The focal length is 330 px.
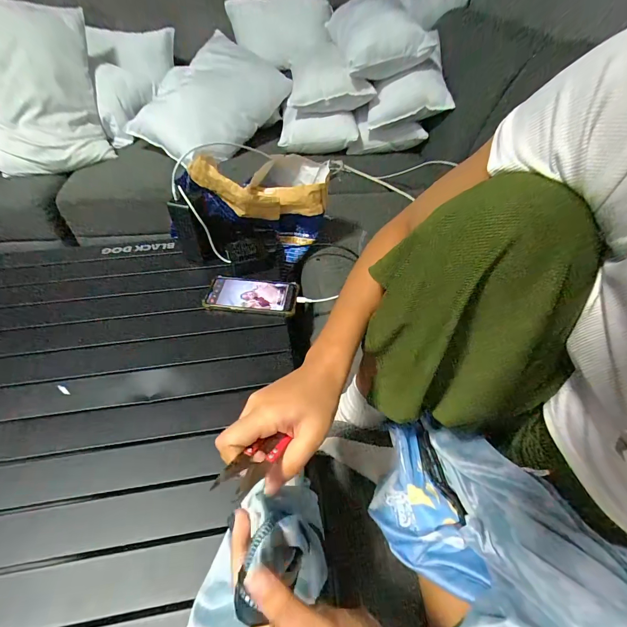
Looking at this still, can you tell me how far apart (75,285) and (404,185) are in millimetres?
900

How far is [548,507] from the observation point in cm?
32.7

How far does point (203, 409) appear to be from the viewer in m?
0.470

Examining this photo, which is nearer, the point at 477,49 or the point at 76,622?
the point at 76,622

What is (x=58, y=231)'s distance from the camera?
1.034 meters

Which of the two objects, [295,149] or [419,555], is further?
[295,149]

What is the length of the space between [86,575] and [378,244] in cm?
47.6

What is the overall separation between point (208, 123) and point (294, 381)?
119.7 cm

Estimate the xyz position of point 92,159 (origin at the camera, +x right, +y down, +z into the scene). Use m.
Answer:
(-0.741, -0.514, 1.111)

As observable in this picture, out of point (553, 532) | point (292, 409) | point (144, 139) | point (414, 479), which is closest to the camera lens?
point (292, 409)

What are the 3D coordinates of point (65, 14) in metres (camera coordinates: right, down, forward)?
(-0.718, -0.867, 0.962)

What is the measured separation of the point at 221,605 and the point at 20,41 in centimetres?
136.9

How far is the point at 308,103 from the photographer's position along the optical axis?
105.5cm

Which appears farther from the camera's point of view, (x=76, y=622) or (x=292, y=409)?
(x=76, y=622)

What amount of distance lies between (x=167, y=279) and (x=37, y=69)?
0.850 metres

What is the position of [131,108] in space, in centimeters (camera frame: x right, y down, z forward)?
(-64.7, -73.0, 118.2)

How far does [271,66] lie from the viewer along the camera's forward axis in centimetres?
117.0

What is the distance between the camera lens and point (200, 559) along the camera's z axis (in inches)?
14.15

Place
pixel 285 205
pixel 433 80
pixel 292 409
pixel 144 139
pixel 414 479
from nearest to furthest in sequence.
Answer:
pixel 292 409 < pixel 414 479 < pixel 285 205 < pixel 433 80 < pixel 144 139

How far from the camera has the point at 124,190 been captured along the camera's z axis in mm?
1035

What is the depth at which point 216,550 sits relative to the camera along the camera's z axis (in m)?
0.364

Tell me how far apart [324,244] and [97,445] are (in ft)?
1.819

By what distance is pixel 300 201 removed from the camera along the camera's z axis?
2.257 feet
